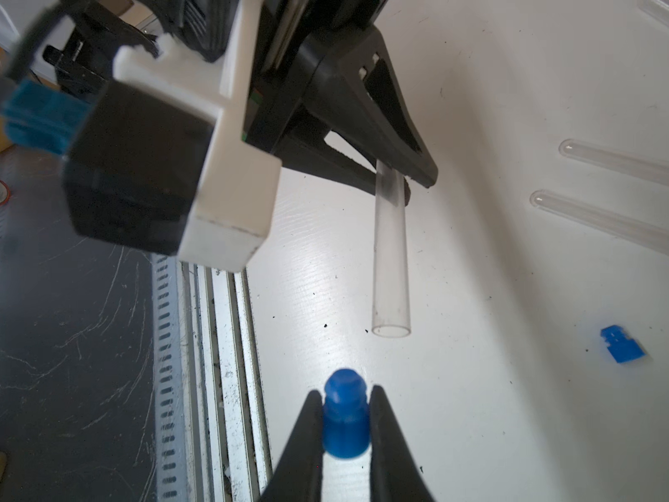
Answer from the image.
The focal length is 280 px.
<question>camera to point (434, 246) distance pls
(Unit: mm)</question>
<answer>248 millimeters.</answer>
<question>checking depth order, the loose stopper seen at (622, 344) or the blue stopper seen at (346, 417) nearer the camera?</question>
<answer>The blue stopper.</answer>
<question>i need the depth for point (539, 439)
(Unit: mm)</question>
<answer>197 millimeters.</answer>
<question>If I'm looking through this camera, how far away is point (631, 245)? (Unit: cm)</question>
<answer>20.2 centimeters.</answer>
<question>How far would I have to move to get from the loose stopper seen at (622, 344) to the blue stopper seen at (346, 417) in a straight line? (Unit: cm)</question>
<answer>21.6 centimeters.</answer>
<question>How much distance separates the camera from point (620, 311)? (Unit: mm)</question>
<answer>196 millimeters.</answer>
